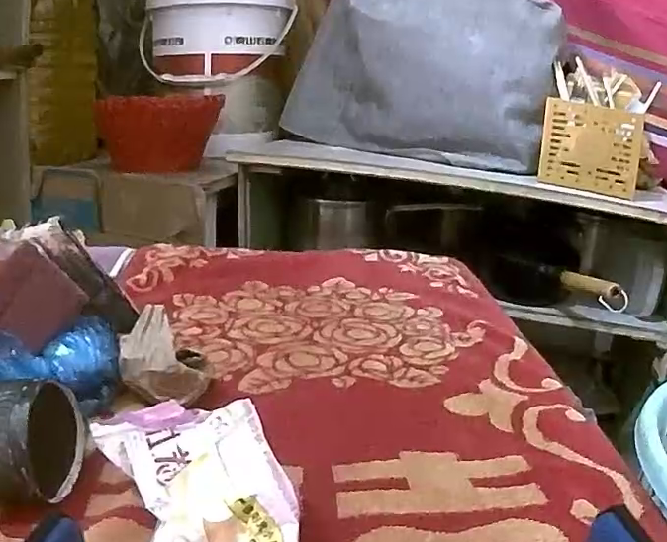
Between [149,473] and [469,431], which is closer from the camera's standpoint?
[149,473]

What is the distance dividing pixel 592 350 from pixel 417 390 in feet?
3.025

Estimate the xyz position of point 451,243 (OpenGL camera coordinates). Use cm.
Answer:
(22.4, 5.3, -114.3)

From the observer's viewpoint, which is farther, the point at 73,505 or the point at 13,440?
the point at 73,505

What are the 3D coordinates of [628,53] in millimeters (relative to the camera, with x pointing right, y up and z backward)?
(570, 436, -1038)

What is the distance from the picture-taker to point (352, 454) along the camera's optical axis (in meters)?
0.298

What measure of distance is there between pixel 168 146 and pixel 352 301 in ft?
1.852

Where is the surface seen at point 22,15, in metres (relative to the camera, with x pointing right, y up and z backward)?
(-0.495, 0.424, -0.830)

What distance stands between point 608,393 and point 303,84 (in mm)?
827

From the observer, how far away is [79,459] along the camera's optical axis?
265mm

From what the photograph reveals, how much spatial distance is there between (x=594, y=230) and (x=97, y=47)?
3.412ft

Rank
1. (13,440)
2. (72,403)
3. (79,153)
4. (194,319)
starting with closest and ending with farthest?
(13,440), (72,403), (194,319), (79,153)

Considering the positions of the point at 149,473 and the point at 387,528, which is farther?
the point at 387,528

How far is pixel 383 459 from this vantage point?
29.4 cm

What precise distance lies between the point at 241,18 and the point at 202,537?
1051mm

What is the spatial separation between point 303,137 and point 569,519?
101.0 centimetres

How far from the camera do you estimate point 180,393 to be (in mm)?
322

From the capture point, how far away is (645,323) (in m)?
0.870

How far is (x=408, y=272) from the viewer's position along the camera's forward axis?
58.2 cm

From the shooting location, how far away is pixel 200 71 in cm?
108.5

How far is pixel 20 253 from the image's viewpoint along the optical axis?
12.65 inches

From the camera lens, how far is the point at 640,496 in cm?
26.0

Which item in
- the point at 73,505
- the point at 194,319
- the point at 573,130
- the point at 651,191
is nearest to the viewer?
the point at 73,505
